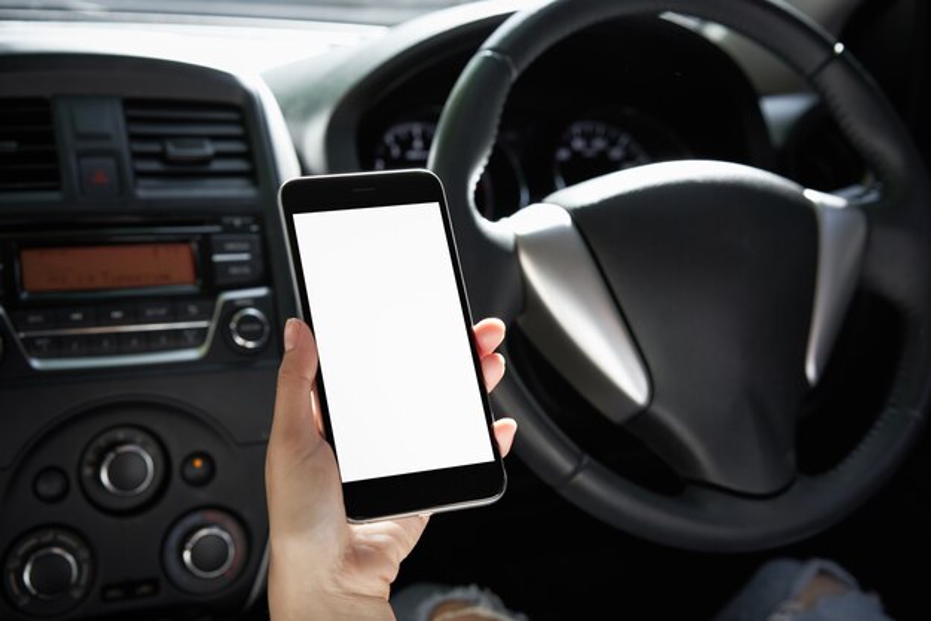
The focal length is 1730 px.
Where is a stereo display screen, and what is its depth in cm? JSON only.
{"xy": [107, 268], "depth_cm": 100.3}
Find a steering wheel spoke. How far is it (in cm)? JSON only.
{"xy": [577, 314], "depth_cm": 98.6}
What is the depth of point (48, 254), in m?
0.992
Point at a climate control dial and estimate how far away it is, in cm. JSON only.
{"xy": [122, 468], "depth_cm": 100.1}
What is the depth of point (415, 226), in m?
0.910
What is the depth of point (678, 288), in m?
0.998
